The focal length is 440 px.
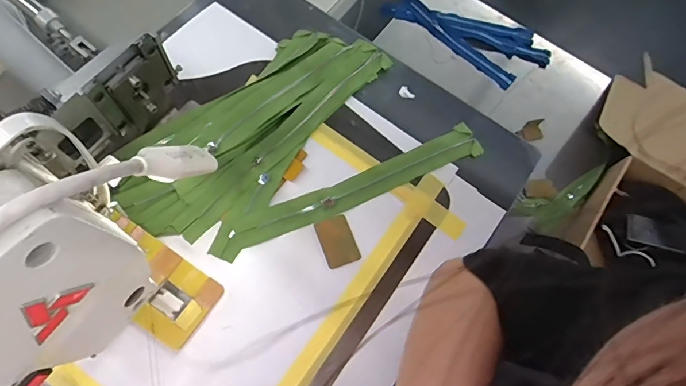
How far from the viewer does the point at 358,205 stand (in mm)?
481

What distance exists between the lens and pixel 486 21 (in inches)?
35.85

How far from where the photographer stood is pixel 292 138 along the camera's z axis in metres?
0.484

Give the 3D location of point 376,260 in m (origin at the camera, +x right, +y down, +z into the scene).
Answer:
(0.034, 0.070, 0.458)

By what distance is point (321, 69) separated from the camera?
0.509 m

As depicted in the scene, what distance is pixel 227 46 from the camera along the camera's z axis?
53.4 centimetres

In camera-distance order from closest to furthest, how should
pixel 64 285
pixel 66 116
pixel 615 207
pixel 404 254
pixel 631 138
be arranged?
pixel 64 285
pixel 66 116
pixel 404 254
pixel 615 207
pixel 631 138

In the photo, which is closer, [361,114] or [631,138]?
[361,114]

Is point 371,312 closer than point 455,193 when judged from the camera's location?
Yes

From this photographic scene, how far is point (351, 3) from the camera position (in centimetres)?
77.4

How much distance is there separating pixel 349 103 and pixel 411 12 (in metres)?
0.497

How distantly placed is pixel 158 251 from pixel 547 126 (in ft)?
2.394

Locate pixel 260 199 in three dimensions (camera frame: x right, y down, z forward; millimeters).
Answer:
(-88, 6, 468)

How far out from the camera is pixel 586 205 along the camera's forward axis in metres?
0.788

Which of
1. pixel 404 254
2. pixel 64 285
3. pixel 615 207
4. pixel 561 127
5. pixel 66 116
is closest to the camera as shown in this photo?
pixel 64 285

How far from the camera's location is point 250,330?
1.418ft

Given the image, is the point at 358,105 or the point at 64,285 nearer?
the point at 64,285

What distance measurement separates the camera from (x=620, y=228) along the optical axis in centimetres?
72.5

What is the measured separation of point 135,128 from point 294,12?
247 mm

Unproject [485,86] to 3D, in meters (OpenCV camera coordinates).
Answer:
(0.286, -0.214, 0.885)

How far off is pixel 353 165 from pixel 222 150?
141 mm

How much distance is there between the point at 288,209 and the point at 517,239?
46.8 cm

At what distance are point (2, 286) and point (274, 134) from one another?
309 mm
